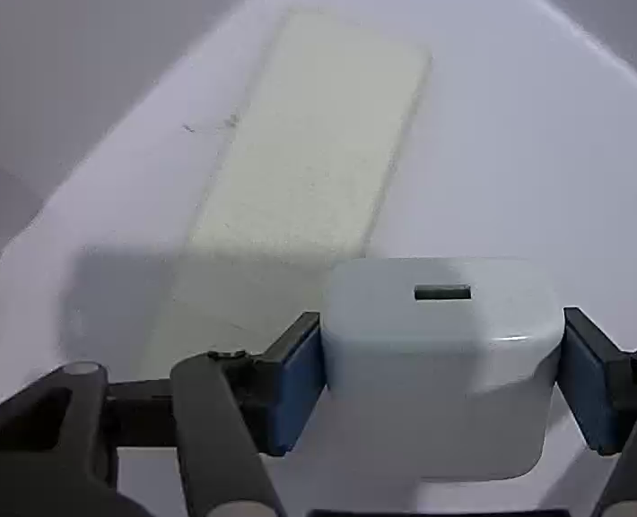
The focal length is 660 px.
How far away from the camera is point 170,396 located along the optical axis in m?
0.096

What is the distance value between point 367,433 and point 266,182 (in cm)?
10.5

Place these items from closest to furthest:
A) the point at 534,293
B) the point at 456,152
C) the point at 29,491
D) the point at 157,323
1. the point at 29,491
2. the point at 534,293
3. the point at 157,323
4. the point at 456,152

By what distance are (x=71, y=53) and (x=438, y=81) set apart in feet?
0.419

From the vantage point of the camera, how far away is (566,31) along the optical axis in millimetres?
232

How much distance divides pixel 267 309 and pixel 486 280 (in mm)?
96

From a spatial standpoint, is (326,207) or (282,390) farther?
(326,207)

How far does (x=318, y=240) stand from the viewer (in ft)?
0.688

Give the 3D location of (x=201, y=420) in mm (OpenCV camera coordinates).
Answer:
(-15, 21, 84)

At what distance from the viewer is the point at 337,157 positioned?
0.215 meters

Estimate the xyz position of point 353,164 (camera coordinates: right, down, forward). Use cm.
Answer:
(1.1, -3.0, 21.5)

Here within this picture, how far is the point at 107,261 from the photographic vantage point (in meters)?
0.227

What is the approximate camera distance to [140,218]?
229 millimetres

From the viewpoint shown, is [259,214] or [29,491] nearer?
[29,491]

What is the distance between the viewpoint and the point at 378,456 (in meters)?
0.133

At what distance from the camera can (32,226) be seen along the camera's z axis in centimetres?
23.1

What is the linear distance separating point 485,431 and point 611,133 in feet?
0.487

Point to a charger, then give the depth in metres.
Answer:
(442, 345), 0.115 metres
